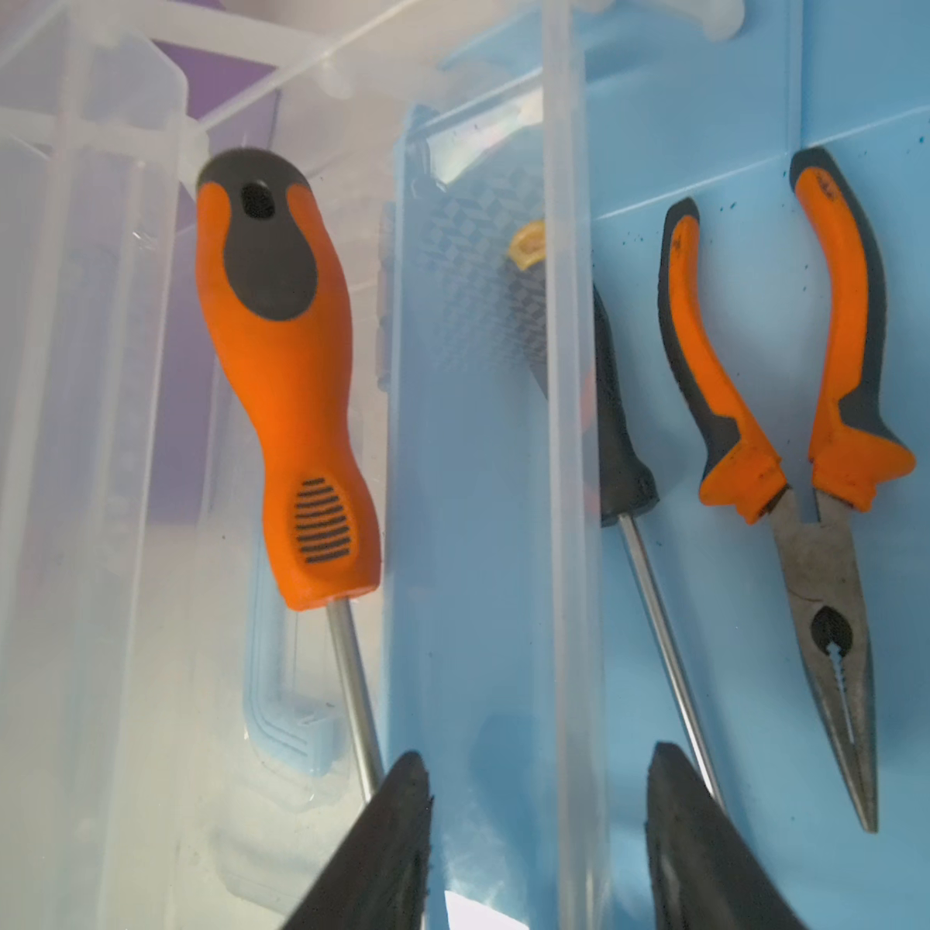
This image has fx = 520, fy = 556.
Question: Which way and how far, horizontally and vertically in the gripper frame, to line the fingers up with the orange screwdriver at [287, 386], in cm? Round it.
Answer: left 5 and up 5

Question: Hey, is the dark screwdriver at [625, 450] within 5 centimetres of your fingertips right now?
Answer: no

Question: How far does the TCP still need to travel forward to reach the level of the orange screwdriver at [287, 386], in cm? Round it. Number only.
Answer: 5

